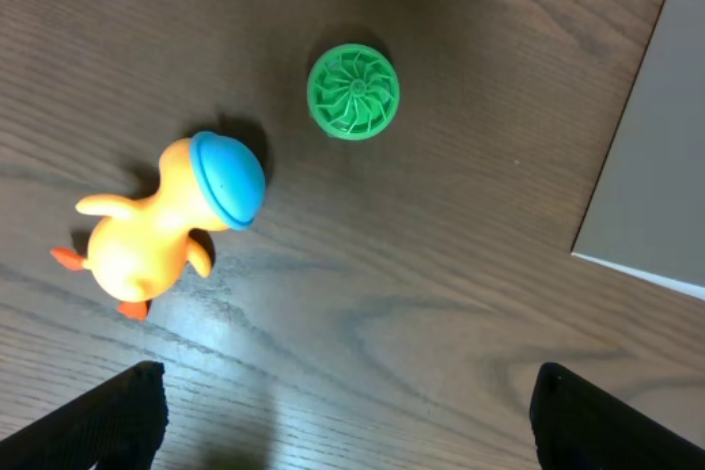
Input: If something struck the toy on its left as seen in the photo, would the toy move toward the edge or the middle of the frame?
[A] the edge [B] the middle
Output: B
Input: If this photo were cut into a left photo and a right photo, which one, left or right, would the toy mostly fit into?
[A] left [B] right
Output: A
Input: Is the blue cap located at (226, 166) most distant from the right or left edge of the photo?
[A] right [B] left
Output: A
